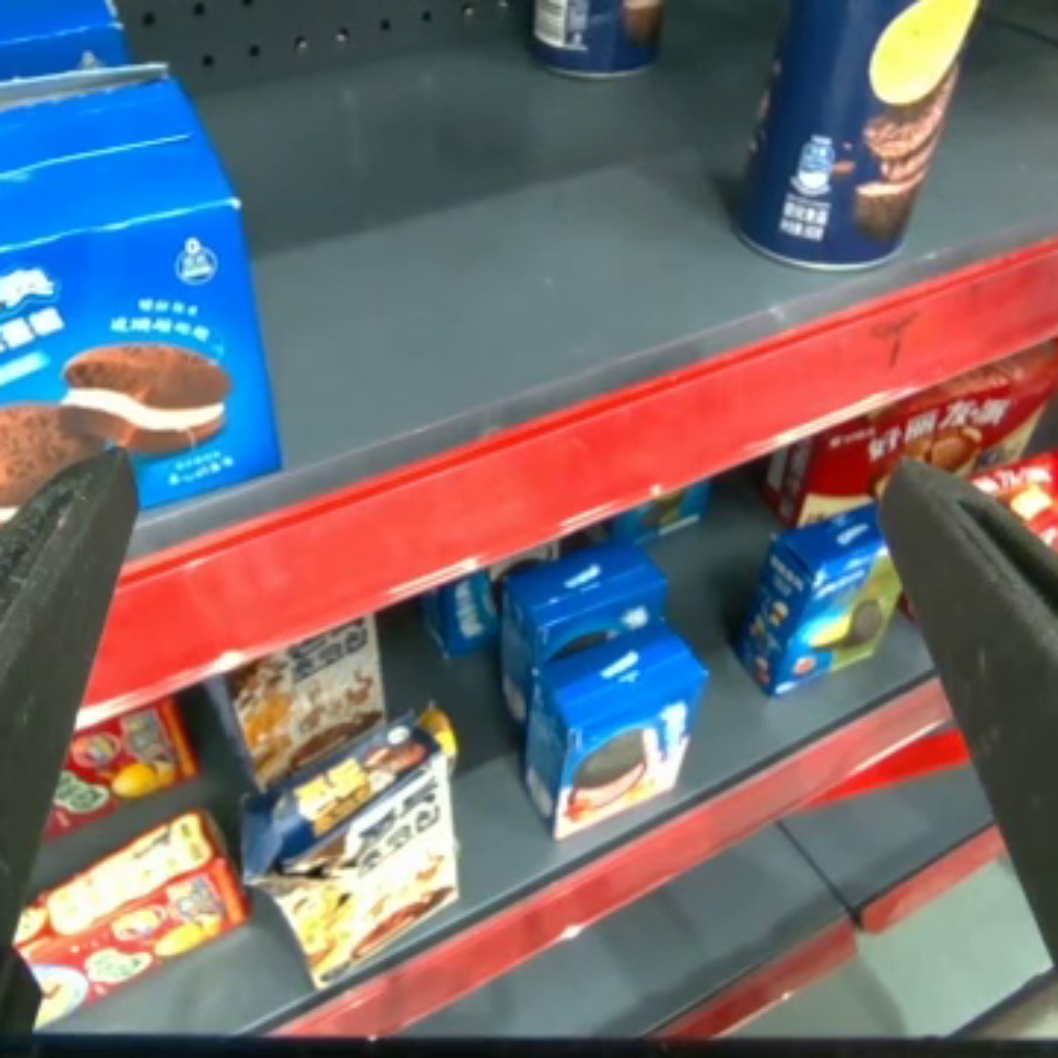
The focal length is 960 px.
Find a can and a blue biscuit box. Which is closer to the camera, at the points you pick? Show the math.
Can: at (853, 113), depth: about 31.9 cm
Blue biscuit box: at (827, 583), depth: about 63.6 cm
Compare the depths: 31.9 < 63.6
Closer: can
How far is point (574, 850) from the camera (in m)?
0.631
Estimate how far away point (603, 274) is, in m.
0.359
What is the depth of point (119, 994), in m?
0.566
